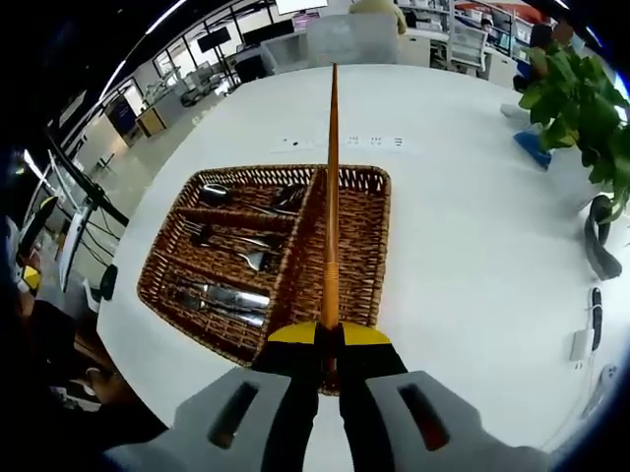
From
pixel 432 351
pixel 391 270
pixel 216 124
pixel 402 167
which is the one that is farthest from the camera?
pixel 216 124

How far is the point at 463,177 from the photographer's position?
287mm

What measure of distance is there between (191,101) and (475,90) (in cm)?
570.5

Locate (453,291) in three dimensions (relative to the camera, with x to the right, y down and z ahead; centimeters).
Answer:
(15.1, 7.4, 20.7)

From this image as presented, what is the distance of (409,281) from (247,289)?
0.633 ft

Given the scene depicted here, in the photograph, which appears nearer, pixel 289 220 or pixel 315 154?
pixel 289 220

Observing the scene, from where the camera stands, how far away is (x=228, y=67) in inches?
128.04

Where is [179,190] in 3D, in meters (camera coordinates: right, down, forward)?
(-0.353, -0.095, 0.402)

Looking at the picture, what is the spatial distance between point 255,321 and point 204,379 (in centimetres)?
12.0

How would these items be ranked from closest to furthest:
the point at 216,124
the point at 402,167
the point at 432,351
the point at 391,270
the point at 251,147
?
the point at 432,351
the point at 391,270
the point at 402,167
the point at 251,147
the point at 216,124

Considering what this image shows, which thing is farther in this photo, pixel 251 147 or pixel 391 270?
pixel 251 147

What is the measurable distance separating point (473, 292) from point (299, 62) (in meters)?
1.874

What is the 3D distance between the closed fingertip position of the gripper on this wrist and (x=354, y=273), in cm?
10.8

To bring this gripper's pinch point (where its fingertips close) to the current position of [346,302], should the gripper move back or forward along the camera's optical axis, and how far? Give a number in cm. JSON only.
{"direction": "forward", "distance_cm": 9.1}

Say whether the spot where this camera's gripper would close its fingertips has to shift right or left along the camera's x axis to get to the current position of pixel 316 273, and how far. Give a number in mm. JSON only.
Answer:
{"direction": "left", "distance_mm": 23}

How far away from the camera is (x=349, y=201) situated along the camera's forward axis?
28.4 centimetres

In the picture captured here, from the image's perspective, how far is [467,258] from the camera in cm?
22.7

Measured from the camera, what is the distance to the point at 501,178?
271 millimetres

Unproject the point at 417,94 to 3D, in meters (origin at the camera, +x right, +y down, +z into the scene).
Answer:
(0.250, -0.371, 0.443)

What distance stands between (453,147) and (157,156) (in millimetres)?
4011

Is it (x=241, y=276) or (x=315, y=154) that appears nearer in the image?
(x=241, y=276)

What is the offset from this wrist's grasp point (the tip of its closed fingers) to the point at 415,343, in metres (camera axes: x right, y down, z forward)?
(0.084, 0.066, 0.056)

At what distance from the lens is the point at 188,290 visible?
0.256 meters

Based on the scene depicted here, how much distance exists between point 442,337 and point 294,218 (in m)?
0.217

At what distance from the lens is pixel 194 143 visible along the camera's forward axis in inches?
20.51

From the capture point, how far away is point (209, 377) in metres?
0.184

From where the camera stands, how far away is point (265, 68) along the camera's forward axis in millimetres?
3127
